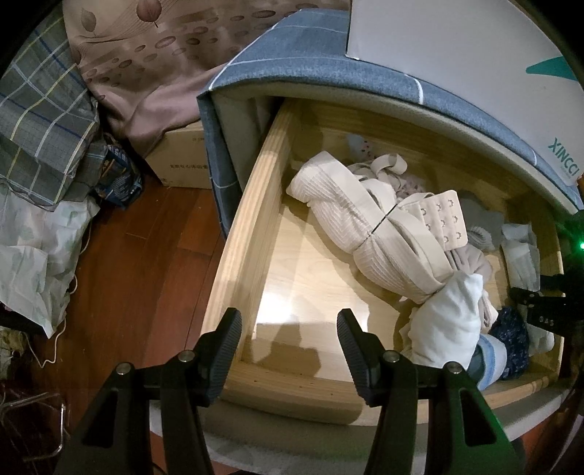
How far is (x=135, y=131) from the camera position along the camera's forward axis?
38.7 centimetres

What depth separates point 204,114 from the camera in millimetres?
125

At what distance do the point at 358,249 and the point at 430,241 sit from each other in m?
0.06

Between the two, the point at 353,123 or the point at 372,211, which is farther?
the point at 353,123

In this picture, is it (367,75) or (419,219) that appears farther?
(419,219)

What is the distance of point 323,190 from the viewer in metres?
0.16

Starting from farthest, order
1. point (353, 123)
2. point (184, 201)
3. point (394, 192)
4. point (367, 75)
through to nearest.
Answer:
1. point (184, 201)
2. point (353, 123)
3. point (394, 192)
4. point (367, 75)

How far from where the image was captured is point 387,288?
0.17 m

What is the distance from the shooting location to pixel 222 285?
12.6cm

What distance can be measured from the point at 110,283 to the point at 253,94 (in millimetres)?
667

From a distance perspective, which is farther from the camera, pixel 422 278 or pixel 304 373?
pixel 304 373

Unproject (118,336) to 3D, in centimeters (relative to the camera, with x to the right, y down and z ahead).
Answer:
(-47.1, 23.3, 45.3)

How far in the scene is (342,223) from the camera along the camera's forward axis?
16.6cm

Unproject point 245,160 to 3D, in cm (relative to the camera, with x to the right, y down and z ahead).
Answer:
(-3.8, -8.1, 18.5)

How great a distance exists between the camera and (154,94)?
0.38 metres

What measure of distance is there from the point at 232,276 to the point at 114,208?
2.482 feet

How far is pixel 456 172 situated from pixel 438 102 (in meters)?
0.21

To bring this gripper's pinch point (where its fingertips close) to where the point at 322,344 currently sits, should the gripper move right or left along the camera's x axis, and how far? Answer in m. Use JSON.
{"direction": "right", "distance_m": 0.029}

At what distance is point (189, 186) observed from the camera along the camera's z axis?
0.59m

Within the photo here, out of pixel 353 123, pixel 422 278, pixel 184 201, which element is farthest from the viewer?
pixel 184 201

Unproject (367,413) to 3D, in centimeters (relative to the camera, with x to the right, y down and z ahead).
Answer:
(4.6, 9.4, 10.0)

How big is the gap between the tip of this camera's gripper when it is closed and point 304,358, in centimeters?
7.4

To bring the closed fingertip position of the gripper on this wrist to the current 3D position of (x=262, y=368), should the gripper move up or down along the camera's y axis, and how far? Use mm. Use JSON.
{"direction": "down", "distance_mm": 59}

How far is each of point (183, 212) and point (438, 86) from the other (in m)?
0.62

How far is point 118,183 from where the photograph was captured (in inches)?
20.30

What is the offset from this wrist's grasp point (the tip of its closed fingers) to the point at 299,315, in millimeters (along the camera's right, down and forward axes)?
(9, 20, 59)

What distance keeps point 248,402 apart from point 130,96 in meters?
0.71
